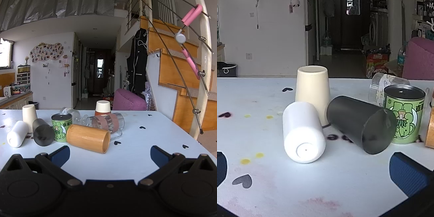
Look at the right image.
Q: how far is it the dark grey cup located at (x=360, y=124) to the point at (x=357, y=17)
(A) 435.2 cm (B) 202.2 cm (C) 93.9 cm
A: A
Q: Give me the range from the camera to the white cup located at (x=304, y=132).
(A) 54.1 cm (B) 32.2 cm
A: B
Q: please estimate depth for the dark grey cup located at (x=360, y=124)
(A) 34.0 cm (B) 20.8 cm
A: A
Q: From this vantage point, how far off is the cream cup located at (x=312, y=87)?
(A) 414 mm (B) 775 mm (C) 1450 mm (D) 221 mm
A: A
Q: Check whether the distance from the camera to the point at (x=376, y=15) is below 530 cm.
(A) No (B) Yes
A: B
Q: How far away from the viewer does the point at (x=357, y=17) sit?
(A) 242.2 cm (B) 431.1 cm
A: B
